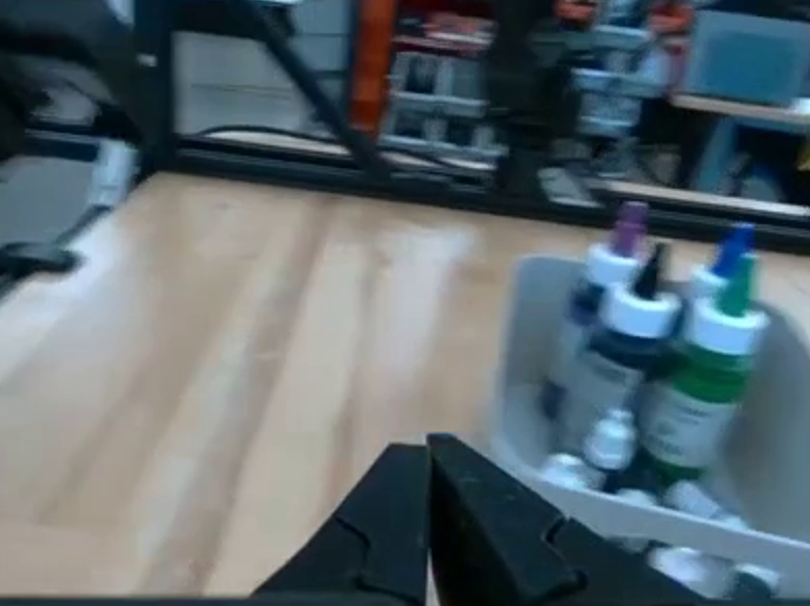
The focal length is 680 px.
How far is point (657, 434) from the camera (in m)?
0.305
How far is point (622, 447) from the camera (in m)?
0.293
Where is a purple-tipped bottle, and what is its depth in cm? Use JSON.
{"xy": [613, 260], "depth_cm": 32.2}
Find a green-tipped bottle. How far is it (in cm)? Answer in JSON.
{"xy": [696, 399], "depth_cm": 29.1}
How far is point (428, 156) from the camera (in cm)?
74.1
